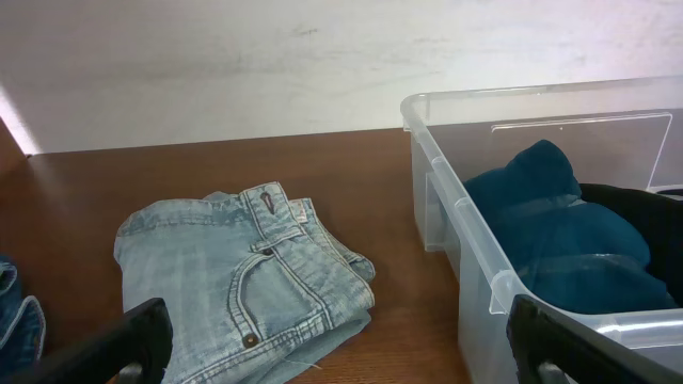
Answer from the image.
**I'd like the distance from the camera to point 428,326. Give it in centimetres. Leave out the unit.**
28.3

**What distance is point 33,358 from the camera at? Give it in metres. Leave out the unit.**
0.253

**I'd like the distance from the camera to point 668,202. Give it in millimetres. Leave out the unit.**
297

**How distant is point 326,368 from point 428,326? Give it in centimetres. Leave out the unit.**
8.9

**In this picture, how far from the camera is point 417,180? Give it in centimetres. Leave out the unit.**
35.0

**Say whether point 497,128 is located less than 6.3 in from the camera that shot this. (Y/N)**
N.

